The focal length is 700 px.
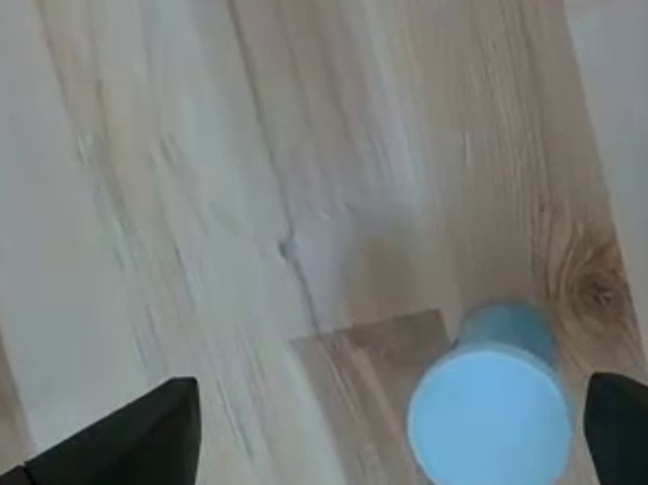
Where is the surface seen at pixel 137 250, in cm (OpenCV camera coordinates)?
(-5.2, 0.2, 19.6)

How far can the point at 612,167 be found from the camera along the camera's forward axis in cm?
16.0

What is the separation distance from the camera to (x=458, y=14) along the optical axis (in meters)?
0.167

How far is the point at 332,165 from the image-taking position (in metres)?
0.178

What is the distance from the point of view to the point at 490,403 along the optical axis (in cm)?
11.0

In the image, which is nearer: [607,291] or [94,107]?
[607,291]

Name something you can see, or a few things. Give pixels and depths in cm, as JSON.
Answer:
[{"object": "blue-capped bottle", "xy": [493, 423], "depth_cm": 11.0}]

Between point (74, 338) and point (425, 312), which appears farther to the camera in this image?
point (74, 338)

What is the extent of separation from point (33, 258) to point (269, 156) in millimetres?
79

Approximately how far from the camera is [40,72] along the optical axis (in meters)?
0.199

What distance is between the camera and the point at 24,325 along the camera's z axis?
0.684 ft

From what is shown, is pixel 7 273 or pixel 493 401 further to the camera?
pixel 7 273

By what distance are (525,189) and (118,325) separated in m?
0.117

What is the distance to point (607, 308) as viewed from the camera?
0.535 ft

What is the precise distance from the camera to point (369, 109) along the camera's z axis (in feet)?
0.572

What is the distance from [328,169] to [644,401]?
104mm

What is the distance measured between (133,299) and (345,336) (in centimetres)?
6.2

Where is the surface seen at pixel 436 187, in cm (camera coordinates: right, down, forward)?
(2.7, -1.3, 17.1)
